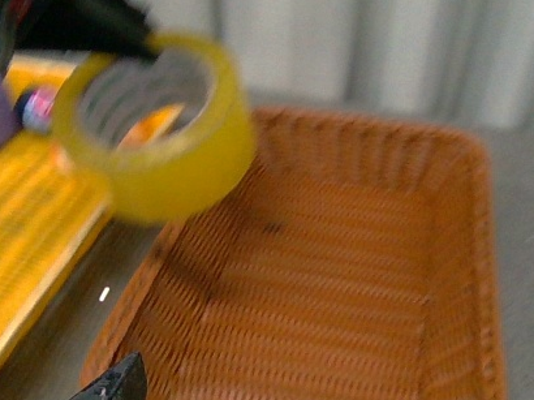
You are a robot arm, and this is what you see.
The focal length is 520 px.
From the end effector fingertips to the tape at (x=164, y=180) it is 20.8 centimetres.
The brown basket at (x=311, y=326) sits 29.7 centimetres from the gripper's fingertips.
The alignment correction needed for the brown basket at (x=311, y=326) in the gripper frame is 0.4 centimetres left and 17.9 centimetres down.
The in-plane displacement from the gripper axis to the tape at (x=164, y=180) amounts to 8.5 centimetres left and 3.9 centimetres down.
